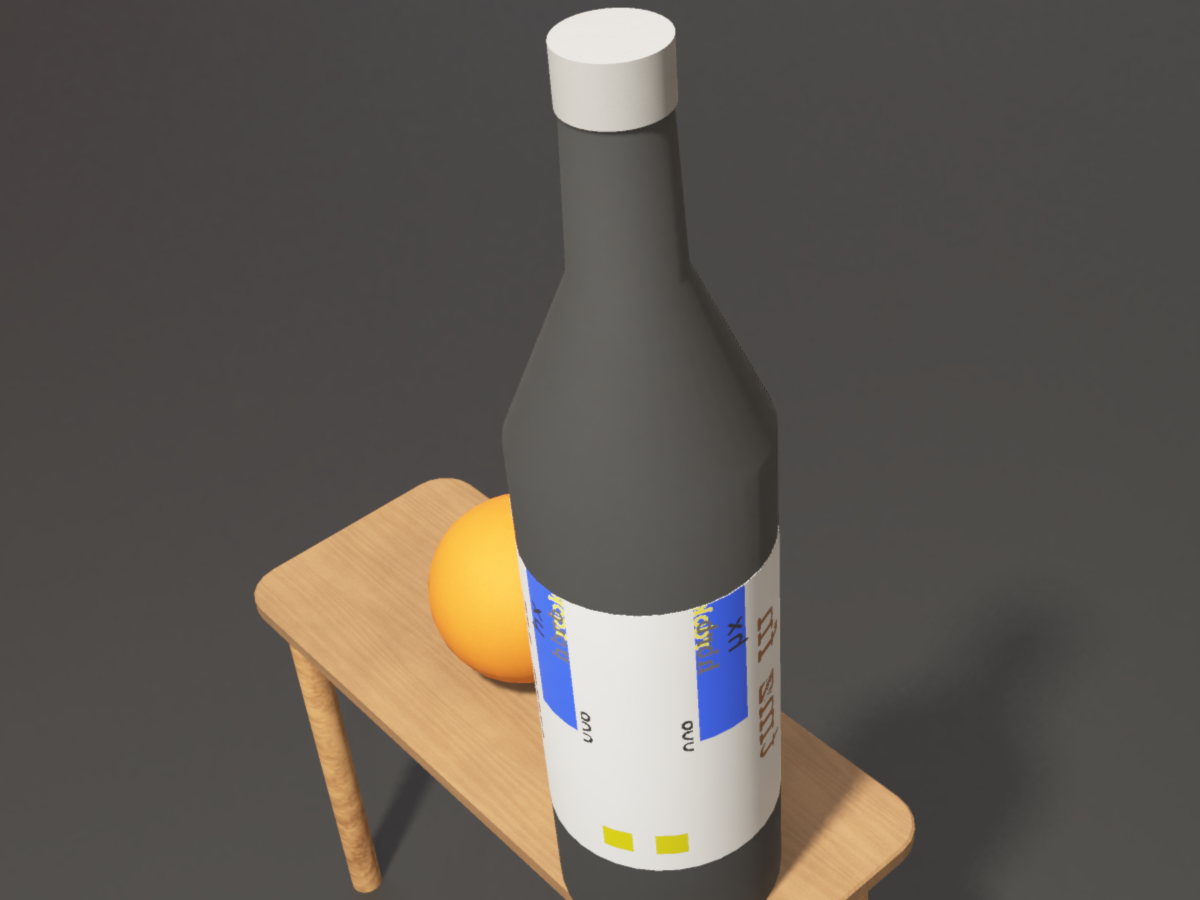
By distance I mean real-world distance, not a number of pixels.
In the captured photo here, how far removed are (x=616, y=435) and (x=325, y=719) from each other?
0.339 metres

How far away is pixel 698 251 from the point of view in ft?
3.992

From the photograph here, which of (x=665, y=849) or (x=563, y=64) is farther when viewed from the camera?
(x=665, y=849)

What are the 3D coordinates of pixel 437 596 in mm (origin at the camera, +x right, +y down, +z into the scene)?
(-60, 54, 619)

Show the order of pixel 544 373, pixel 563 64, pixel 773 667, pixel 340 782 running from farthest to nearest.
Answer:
pixel 340 782 > pixel 773 667 > pixel 544 373 > pixel 563 64

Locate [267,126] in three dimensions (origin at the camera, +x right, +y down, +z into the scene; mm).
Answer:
(-282, -274, 1421)

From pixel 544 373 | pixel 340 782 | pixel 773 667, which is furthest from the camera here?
pixel 340 782

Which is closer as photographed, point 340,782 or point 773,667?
point 773,667

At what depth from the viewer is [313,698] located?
28.00 inches

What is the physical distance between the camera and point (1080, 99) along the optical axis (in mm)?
1355

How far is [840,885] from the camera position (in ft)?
1.842

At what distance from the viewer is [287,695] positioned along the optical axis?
0.898 m

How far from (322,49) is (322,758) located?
3.118ft

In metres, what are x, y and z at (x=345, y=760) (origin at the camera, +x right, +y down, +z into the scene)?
(-0.112, 0.137, 0.739)

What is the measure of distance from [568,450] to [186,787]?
0.496 meters

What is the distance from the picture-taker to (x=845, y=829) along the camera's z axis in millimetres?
579

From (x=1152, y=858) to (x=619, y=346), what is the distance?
0.486 meters

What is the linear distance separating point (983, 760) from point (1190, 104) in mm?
720

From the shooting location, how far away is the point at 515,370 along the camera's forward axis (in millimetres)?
1117

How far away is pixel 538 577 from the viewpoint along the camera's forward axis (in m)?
0.466

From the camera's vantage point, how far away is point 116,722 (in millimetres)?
892

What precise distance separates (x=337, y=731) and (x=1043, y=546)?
43.0 centimetres

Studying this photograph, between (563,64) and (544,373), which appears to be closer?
(563,64)
